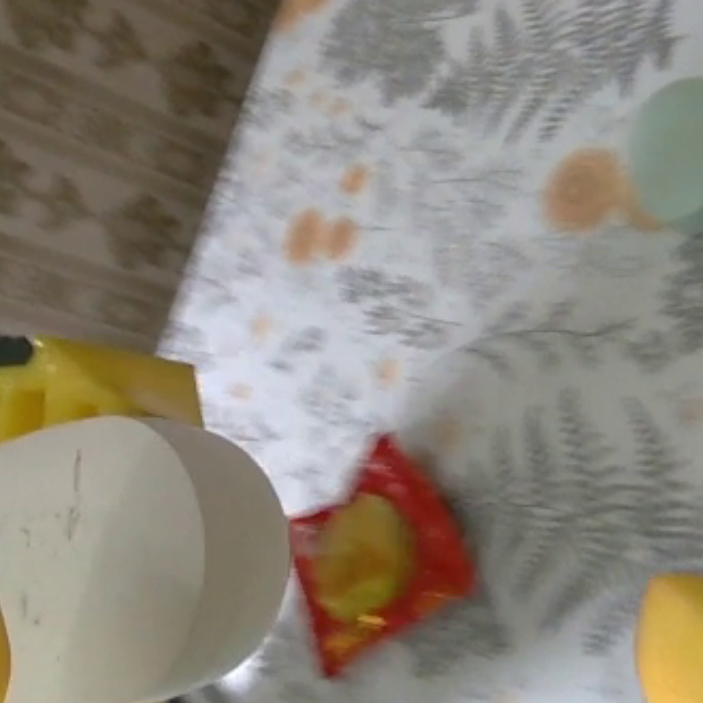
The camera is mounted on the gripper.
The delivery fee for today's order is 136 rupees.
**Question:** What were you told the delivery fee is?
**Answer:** 136 rupees

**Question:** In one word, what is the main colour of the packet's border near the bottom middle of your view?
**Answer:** Red

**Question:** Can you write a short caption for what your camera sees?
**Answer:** A slightly blurry view of a small shiny packet and a few other objects on a leaf-patterned surface.

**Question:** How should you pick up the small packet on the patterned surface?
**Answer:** Grip it gently by its edge or across its middle, without squeezing hard enough to burst or tear it.

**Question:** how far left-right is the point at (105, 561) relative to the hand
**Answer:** 29 millimetres to the left

